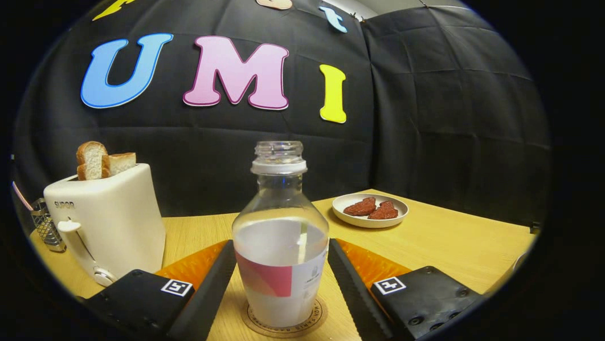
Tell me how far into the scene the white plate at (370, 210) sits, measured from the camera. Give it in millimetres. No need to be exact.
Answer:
about 458 mm
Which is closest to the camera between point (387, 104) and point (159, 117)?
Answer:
point (159, 117)
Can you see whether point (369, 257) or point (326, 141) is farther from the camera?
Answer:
point (326, 141)
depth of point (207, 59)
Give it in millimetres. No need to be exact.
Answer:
about 396 mm
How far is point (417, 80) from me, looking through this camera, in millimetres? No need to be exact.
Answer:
about 785 mm
